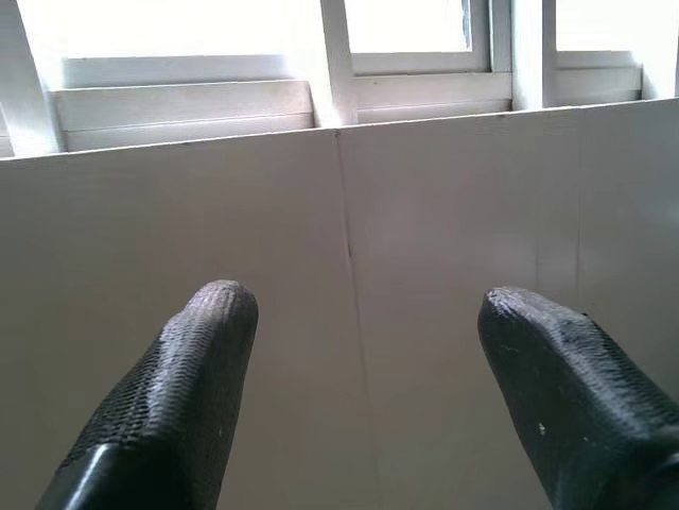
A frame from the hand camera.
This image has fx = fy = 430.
Now find how far the spot at (382, 387) is from the spot at (89, 48). [metres] Reply in plain English. roughly 0.257 m
Quick one: depth of the spot at (23, 44) (metres)? Reply in plain English. The spot at (23, 44) sits about 0.206 m away.
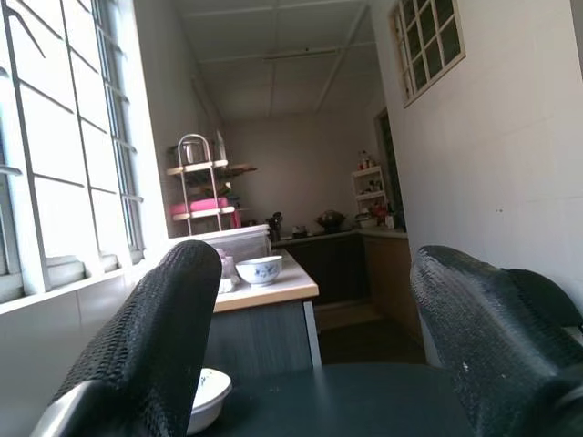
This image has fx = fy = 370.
Now find how far the spot at (132, 330) is from the spot at (188, 411). [metres] Reply in plain English. roughly 0.023 m
Quick one: depth of the spot at (188, 411) (metres)? Reply in plain English. The spot at (188, 411) sits about 0.074 m away.
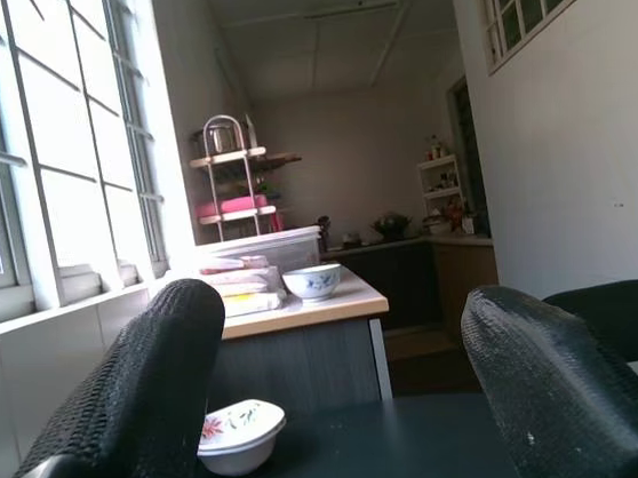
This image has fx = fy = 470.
Now find how far the spot at (238, 286) is from the spot at (6, 273). [metres] Reply in plain English. roughly 0.385 m
Quick one: depth of the spot at (182, 199) (metres)? Reply in plain English. The spot at (182, 199) sits about 1.214 m away.
